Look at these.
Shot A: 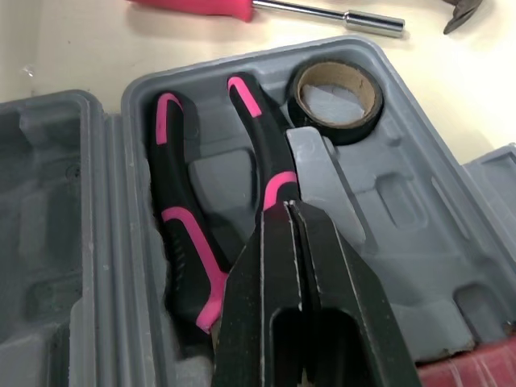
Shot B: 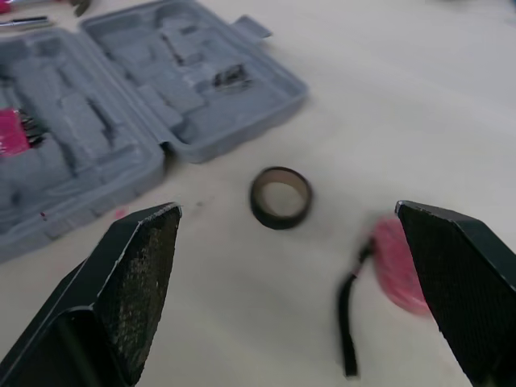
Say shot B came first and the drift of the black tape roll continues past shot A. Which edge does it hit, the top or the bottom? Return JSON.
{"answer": "the top"}
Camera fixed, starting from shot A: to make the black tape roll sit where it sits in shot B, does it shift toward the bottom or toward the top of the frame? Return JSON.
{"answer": "toward the bottom"}
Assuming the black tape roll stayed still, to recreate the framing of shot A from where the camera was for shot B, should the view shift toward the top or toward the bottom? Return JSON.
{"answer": "toward the bottom"}
